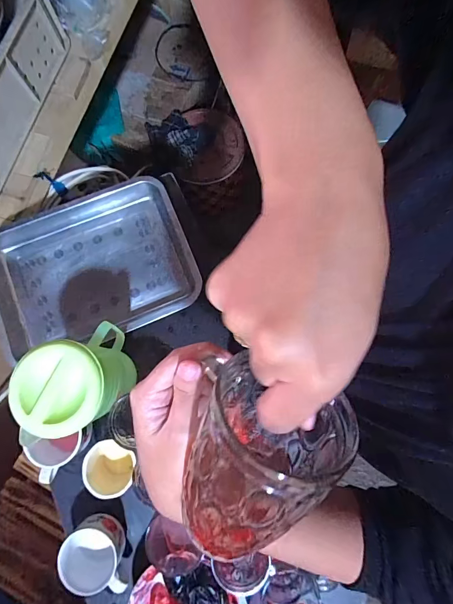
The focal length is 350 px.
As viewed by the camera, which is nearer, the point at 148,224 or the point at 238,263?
the point at 238,263

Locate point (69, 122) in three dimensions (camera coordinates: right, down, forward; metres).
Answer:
(-0.357, -0.409, 0.758)

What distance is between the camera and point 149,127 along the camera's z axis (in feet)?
4.094

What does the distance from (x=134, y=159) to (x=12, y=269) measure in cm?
81.9

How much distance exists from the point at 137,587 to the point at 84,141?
1.257 m

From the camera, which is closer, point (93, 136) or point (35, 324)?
point (35, 324)

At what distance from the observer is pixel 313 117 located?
13.8cm

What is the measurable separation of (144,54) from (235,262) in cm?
172.4

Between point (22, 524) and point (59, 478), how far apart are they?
0.188 metres

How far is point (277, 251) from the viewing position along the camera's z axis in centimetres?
14.2

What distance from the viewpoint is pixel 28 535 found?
0.668m

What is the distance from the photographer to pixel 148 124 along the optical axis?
1.246 metres

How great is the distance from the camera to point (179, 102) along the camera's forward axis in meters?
1.327

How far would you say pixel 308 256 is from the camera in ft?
0.447

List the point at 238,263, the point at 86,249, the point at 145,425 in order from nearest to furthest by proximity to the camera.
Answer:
1. the point at 238,263
2. the point at 145,425
3. the point at 86,249

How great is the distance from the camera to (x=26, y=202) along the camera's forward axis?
2.319ft

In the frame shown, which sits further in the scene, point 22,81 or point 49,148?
point 49,148

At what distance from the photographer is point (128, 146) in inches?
49.44

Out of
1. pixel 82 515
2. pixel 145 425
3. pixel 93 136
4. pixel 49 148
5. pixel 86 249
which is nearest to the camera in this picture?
pixel 145 425

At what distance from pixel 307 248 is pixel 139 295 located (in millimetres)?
527

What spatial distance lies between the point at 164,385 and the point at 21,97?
74.1 centimetres

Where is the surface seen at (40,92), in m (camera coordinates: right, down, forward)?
(-0.402, -0.453, 0.717)

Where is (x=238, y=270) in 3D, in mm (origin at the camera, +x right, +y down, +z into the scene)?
(5, -14, 154)
